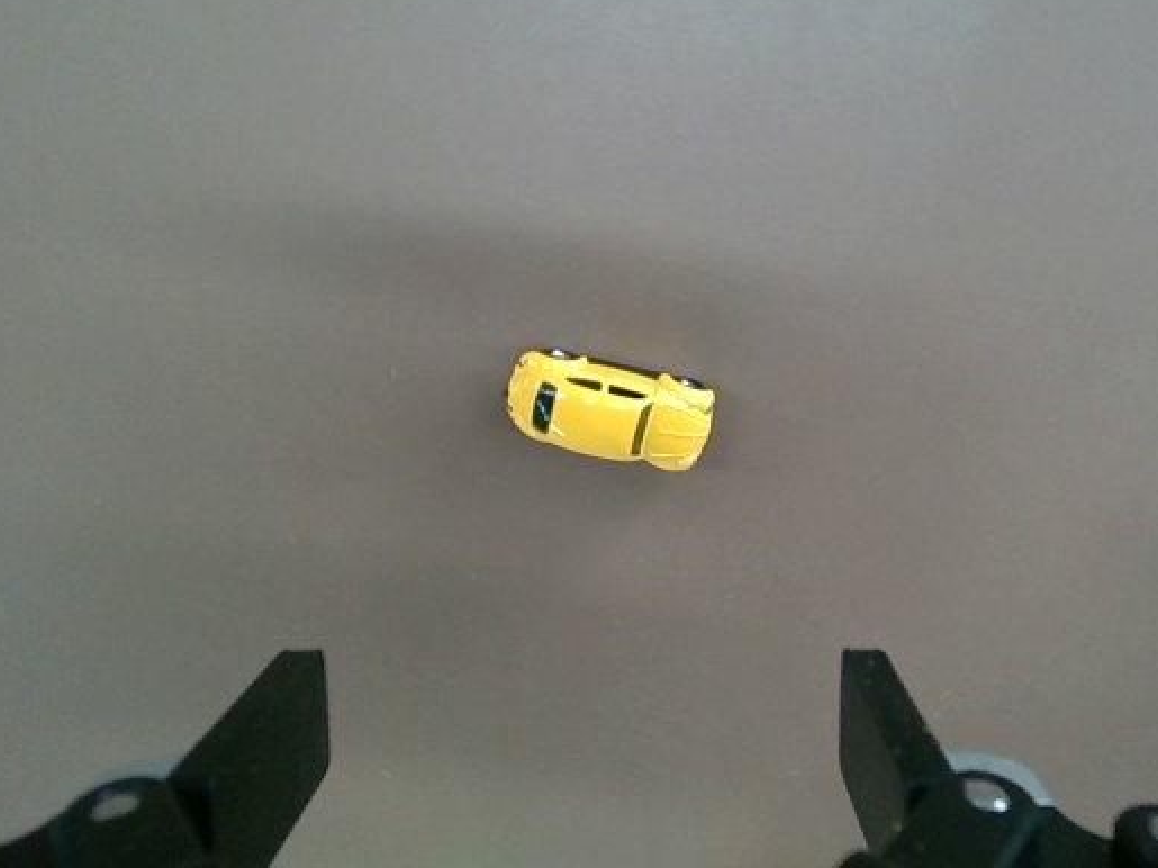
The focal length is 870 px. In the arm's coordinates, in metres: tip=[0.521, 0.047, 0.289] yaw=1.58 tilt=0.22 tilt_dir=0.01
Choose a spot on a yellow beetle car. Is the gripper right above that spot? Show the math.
Yellow beetle car: at (585, 405)
Going straight down, the gripper lands at: (619, 285)
Offset right in the picture ≈ -0.016 m
Offset up in the picture ≈ -0.047 m
Picture right, in the arm's axes = (cos(yaw), sin(yaw)) = (cos(1.58), sin(1.58)) = (-0.009, 1.000)
Picture up, in the arm's axes = (-sin(yaw), cos(yaw)) = (-1.000, -0.009)
Move = offset right × picture right + offset up × picture up = -0.016 × (-0.009, 1.000) + (-0.047) × (-1.000, -0.009) = (0.047, -0.016) m
New position = tip + move = (0.521, 0.047) + (0.047, -0.016) = (0.568, 0.031) m
Length of the move = √(0.047² + (-0.016)²) = 0.050 m
Lined up (within 0.02 m)? 0.050 ≥ 0.02, so no
